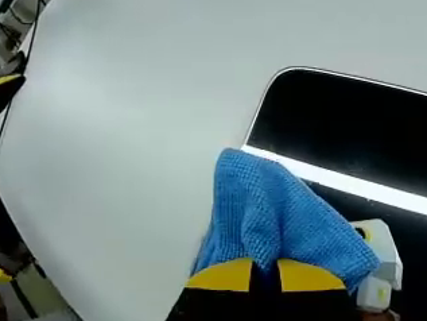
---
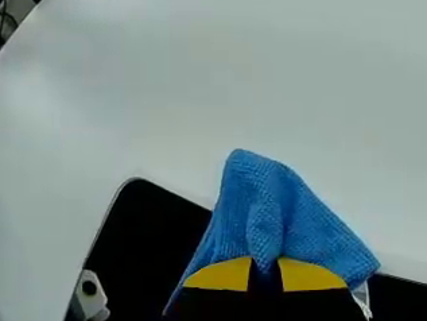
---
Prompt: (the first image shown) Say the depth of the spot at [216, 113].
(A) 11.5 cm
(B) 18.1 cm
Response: B

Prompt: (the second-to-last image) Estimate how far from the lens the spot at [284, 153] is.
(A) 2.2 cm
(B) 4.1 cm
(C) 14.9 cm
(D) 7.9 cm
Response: C

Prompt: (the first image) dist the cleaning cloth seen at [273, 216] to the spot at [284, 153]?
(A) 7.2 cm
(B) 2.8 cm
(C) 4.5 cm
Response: C

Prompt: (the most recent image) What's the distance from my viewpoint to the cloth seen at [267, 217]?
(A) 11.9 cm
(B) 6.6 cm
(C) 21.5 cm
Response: A

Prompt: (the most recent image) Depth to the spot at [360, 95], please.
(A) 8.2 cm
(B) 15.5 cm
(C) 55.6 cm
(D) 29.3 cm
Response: B

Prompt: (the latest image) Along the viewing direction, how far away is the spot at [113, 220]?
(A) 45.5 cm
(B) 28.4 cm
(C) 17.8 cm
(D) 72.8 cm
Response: C

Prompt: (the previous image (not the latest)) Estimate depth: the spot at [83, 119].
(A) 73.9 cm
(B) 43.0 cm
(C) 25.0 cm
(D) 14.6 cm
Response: C

